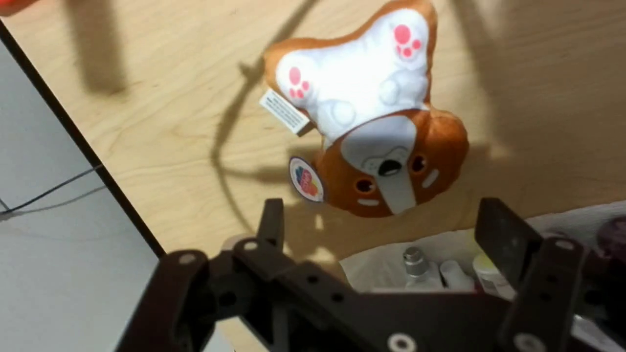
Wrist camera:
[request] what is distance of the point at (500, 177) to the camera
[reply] It's about 27.2 cm away.
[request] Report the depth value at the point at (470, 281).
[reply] The depth is 30.5 cm.
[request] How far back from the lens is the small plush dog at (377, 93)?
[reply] Somewhere near 19.8 cm.
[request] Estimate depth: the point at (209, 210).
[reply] 33.8 cm, roughly.
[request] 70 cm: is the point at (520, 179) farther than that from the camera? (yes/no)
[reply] No
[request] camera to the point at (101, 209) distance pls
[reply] 63.4 cm, roughly.
